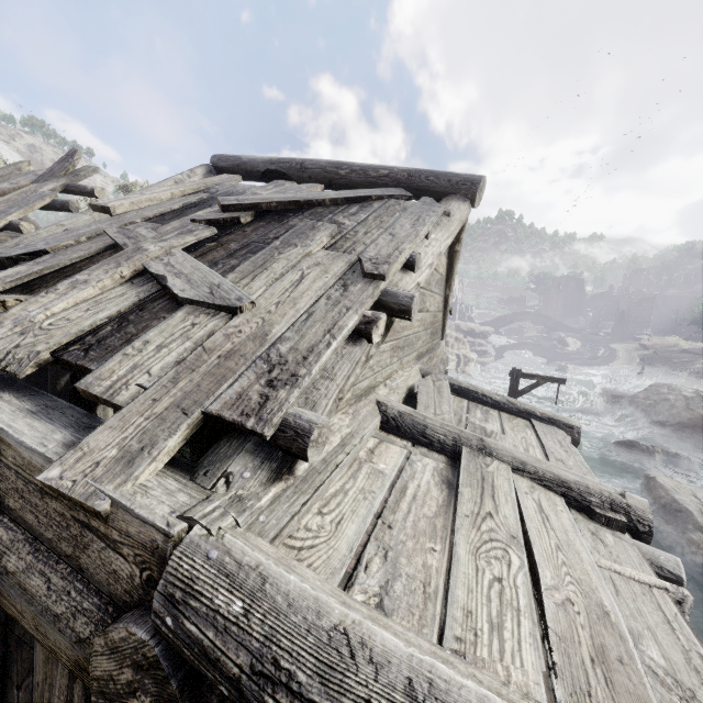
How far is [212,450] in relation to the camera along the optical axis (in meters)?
1.77

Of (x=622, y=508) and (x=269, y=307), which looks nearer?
(x=269, y=307)

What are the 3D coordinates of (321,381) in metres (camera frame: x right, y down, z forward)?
(-0.18, 0.18, 2.13)

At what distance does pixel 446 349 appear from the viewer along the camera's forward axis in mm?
35062

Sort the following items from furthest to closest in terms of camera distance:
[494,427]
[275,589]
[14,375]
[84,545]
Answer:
1. [494,427]
2. [14,375]
3. [84,545]
4. [275,589]

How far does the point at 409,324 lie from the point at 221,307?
245 cm

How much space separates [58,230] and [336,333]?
467 centimetres

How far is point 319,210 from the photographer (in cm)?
438

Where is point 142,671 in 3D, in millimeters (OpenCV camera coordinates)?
(-727, 1113, 1222)

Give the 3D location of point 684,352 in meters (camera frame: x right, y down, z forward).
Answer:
(40.81, 0.07, 43.03)

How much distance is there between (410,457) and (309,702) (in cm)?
187

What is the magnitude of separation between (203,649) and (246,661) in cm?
15

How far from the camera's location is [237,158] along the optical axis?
6.50 m

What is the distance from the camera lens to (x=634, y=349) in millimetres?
47438

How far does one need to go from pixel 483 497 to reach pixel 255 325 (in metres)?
1.92

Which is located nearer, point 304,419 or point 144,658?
point 144,658

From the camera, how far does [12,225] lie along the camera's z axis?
5.93 m

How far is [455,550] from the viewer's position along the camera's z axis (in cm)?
183

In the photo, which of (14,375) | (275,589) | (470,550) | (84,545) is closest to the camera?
(275,589)

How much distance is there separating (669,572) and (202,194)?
620cm

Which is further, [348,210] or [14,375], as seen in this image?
[348,210]

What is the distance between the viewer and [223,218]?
3.84 m

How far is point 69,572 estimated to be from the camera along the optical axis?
152 cm
